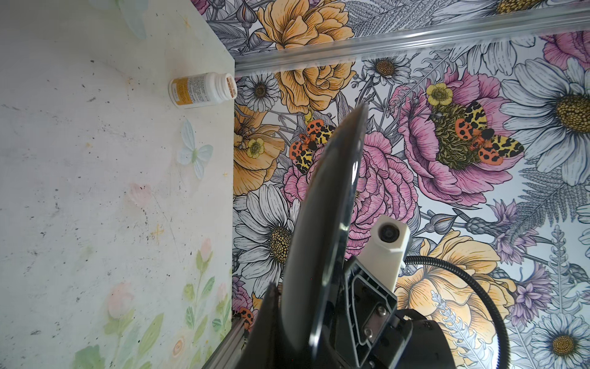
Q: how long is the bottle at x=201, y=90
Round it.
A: 11 centimeters
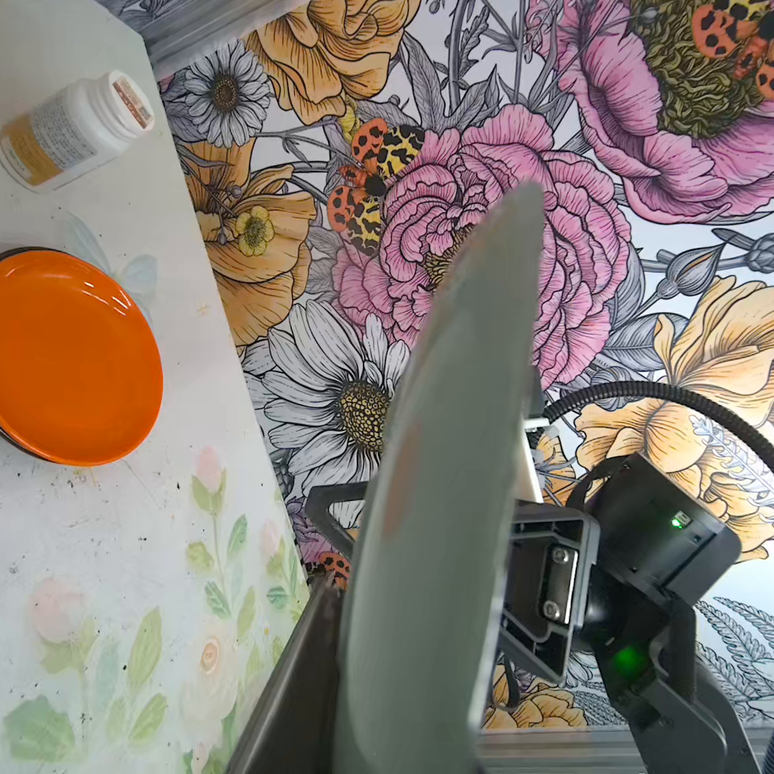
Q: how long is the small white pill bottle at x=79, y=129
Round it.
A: 11 centimeters
